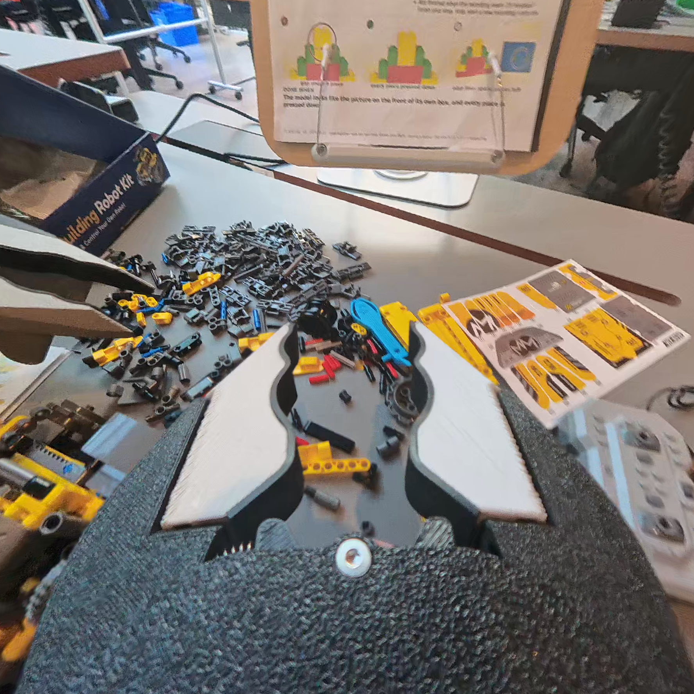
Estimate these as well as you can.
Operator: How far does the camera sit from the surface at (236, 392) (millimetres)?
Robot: 94 millimetres
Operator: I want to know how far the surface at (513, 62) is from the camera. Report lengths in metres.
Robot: 0.321 metres
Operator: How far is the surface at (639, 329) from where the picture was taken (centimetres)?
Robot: 28.0 centimetres
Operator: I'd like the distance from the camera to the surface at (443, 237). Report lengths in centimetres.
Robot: 37.9 centimetres
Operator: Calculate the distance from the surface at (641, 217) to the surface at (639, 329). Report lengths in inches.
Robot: 8.5 inches
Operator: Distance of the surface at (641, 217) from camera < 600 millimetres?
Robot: yes
